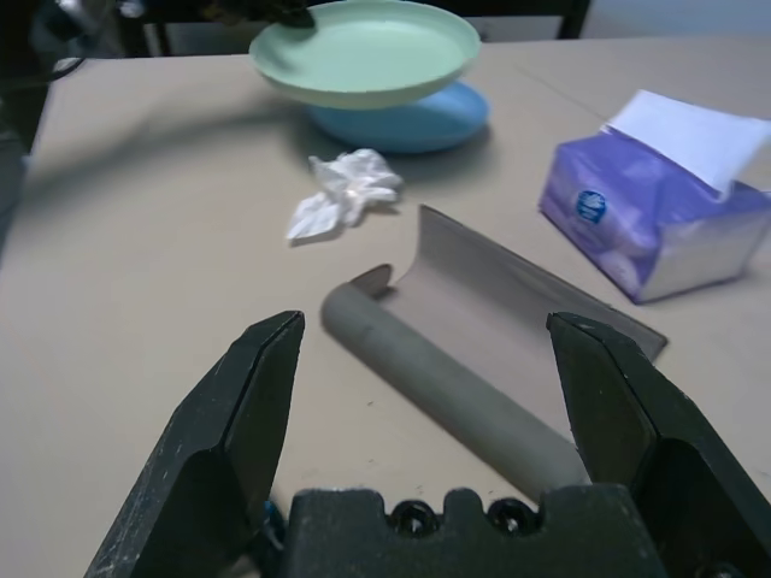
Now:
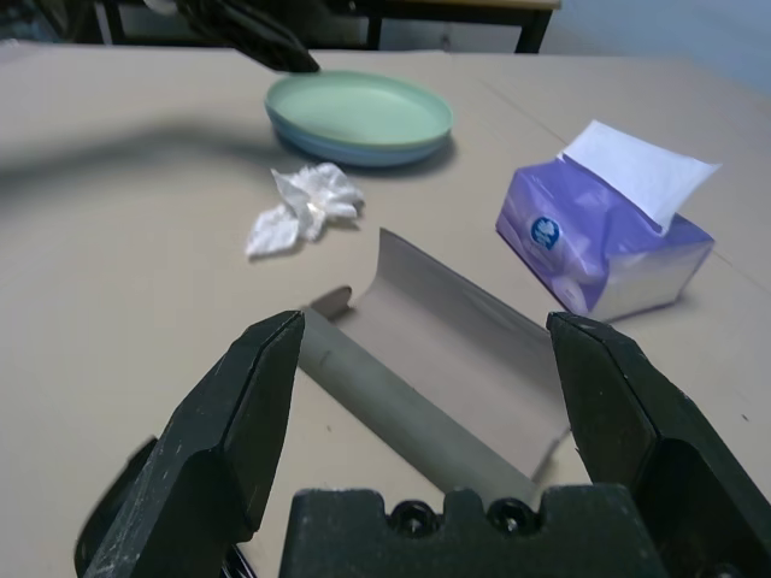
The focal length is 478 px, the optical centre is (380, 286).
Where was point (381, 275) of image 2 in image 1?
[421, 256]
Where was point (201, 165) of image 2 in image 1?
[242, 158]
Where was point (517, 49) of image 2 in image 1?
[557, 36]
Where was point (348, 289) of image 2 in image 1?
[388, 267]
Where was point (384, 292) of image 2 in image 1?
[426, 273]
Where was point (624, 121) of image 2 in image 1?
[674, 97]
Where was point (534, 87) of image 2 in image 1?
[575, 69]
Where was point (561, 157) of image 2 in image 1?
[607, 129]
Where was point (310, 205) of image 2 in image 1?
[349, 190]
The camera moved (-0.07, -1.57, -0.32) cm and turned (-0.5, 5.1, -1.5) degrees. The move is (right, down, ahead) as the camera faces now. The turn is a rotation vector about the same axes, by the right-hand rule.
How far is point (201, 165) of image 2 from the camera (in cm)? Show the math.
Match in image 1: (242, 158)
Lens distortion: small
With the camera's turn undone = (242, 158) rotated by (0.5, -5.1, 1.5) degrees = (198, 145)
Shift in y = 145 - 165 = -20 px
Pixels from centre = 145 - 286 = -141 px
Depth = (focal length * move down - pixels from centre * move ahead) / shift = (478 * (-1.57) - (-141) * (-0.32)) / (-20) = (-750.46 - 45.12) / (-20) = -795.58 / (-20) = 39.8 cm
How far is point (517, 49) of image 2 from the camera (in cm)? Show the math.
Match in image 1: (557, 36)
Lens distortion: small
With the camera's turn undone = (557, 36) rotated by (0.5, -5.1, 1.5) degrees = (517, 42)
Shift in y = 42 - 49 = -7 px, too small to triangulate
Depth ≈ 143.3 cm
